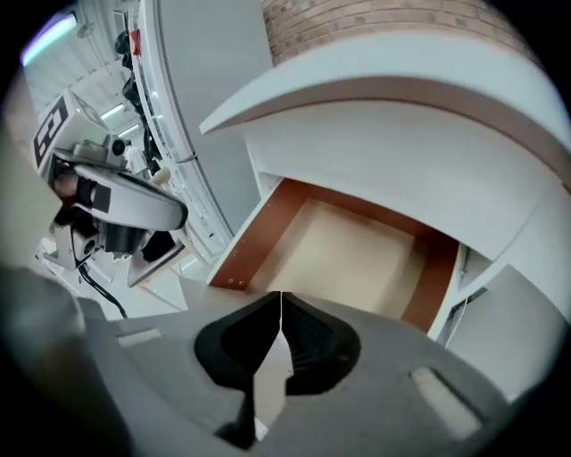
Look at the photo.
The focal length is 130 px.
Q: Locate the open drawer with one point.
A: 357,240
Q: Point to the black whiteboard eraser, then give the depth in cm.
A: I don't see the black whiteboard eraser anywhere in the frame.
